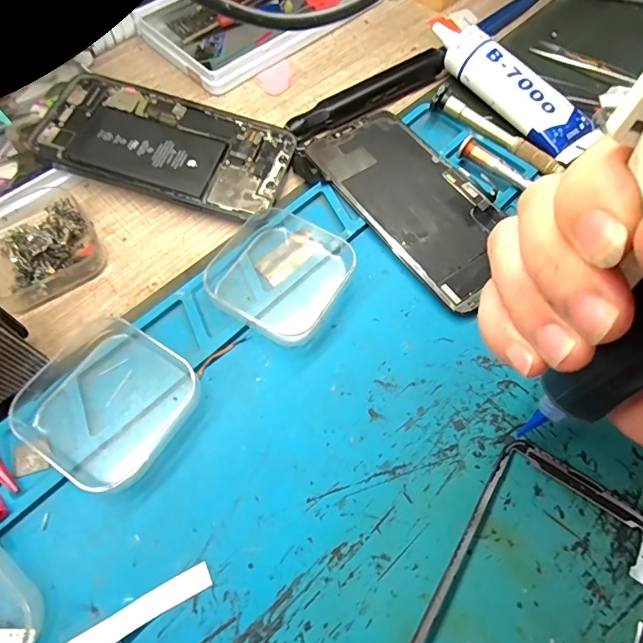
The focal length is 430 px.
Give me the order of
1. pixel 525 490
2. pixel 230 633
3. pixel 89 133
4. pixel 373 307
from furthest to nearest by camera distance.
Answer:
pixel 89 133 → pixel 373 307 → pixel 525 490 → pixel 230 633

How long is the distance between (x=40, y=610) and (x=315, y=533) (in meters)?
0.10

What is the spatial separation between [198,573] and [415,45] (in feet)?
1.21

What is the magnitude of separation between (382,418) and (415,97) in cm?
22.9

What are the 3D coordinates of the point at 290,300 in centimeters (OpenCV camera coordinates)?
(-1.6, -1.0, 21.6)

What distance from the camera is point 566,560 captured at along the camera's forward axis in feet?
0.56

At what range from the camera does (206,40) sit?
320 millimetres

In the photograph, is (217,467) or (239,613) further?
(217,467)

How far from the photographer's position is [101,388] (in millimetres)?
198

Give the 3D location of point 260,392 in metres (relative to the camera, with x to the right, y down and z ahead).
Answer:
(-0.029, 0.034, 0.201)

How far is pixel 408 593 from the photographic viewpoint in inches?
6.52

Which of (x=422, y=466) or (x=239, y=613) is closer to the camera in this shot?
(x=239, y=613)

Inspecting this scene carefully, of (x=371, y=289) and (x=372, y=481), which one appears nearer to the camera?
(x=372, y=481)

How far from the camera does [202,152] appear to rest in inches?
10.06

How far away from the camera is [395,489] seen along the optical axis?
18.3 cm

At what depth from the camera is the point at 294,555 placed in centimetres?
17.1

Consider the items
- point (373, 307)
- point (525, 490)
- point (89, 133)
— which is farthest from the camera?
point (89, 133)

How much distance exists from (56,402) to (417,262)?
7.38 inches

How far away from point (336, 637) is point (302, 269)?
0.528 ft

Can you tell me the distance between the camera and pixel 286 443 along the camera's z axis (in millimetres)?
191

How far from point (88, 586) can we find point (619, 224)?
21.3 cm

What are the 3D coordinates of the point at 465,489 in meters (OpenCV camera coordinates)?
(0.062, 0.072, 0.183)

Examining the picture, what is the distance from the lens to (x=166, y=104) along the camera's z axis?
0.27 metres
